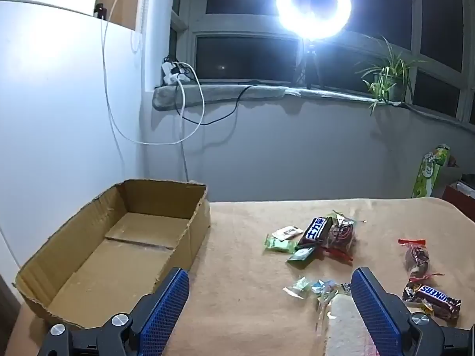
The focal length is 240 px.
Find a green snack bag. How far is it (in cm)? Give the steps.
Position in the image: (284, 246)
Opposite edges: (264, 241), (294, 246)
Size in pixels = sqrt((294 - 264)^2 + (246 - 241)^2) = 30 px
True size: about 4.2 cm
Depth = focal length * true size / size in pixels = 240 * 4.2 / 30 = 33.6 cm
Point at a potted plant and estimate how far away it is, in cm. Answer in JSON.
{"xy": [391, 76], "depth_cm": 69.1}
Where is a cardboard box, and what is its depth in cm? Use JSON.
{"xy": [114, 251], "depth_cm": 28.2}
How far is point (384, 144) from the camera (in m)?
0.854
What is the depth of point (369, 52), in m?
1.326
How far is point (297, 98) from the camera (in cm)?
73.2
